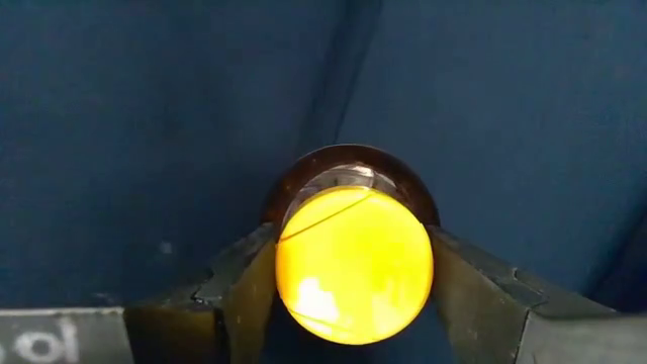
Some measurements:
The 3D distance between point (222, 294) and the amber yellow-capped bottle at (355, 265) comes to 4 cm.
Looking through the camera, the amber yellow-capped bottle at (355, 265) is about 9 cm away.
Looking at point (617, 264) and point (251, 253), the camera sits closer to point (251, 253).
